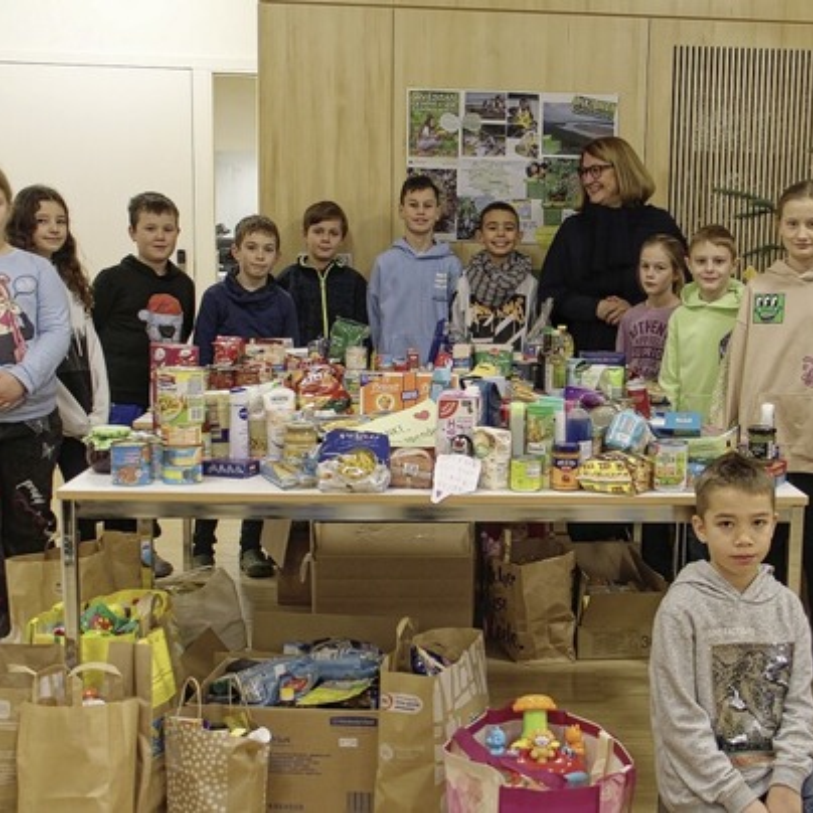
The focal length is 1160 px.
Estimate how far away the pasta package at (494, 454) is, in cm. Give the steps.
Endpoints: (491, 427), (491, 490)
Real span ≈ 14.1 cm
Span in pixels = 490 - 427 = 63 px
Depth = focal length · real span / span in pixels = 1160 · 14.1 / 63 = 259.6 cm
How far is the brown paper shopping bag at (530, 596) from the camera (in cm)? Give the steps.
Endpoints: (530, 537), (530, 661)
Real span ≈ 38.6 cm
Span in pixels = 661 - 537 = 124 px
Depth = focal length · real span / span in pixels = 1160 · 38.6 / 124 = 361.1 cm
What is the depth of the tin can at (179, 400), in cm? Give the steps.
Endpoints: (181, 365), (181, 425)
Real span ≈ 13.4 cm
Span in pixels = 425 - 365 = 60 px
Depth = focal length · real span / span in pixels = 1160 · 13.4 / 60 = 259.1 cm
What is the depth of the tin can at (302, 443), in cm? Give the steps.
Endpoints: (299, 420), (299, 461)
Real span ≈ 9.2 cm
Span in pixels = 461 - 420 = 41 px
Depth = focal length · real span / span in pixels = 1160 · 9.2 / 41 = 260.3 cm
